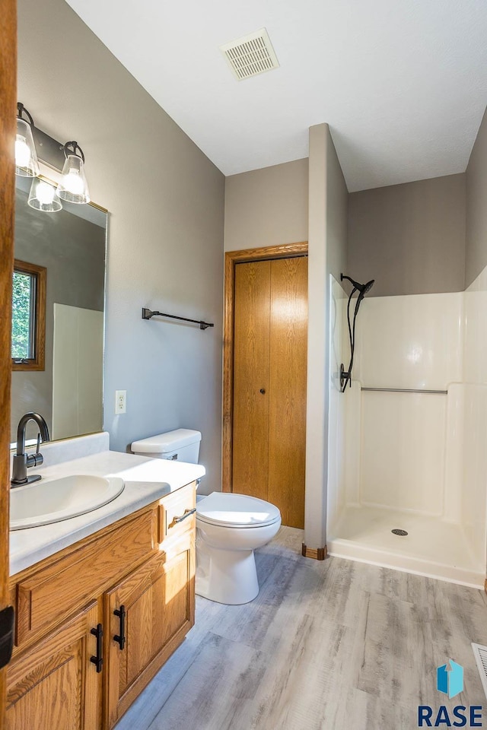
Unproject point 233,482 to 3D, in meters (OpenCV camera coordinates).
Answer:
(-0.08, 0.93, 2.90)

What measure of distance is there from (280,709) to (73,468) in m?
1.11

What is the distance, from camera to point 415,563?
2.15 m

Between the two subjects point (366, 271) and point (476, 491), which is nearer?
point (476, 491)

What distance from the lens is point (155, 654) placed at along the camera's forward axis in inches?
50.7

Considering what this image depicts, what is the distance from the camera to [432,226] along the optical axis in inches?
112

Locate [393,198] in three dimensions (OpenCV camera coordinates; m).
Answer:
(1.20, -1.34, 2.96)

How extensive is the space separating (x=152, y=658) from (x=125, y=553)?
467 mm

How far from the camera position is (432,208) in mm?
2838

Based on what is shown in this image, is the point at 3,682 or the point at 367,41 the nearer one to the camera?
the point at 3,682

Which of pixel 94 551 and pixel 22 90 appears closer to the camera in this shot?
pixel 94 551

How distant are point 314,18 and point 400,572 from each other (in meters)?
2.81

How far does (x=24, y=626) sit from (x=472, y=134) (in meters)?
3.14

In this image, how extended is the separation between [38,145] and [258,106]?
4.25 ft

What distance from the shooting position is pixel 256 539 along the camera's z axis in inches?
69.0

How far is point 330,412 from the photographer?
2365 millimetres

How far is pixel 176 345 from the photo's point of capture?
2246mm

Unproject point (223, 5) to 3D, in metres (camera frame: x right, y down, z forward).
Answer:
(-0.08, -1.48, 1.51)

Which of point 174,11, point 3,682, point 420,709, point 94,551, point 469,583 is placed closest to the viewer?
point 3,682

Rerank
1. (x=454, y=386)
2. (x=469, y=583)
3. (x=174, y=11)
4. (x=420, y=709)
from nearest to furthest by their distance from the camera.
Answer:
(x=420, y=709) → (x=174, y=11) → (x=469, y=583) → (x=454, y=386)

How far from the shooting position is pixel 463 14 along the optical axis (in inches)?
60.2

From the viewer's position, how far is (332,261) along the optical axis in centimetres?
246

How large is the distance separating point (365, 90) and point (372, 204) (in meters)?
1.16
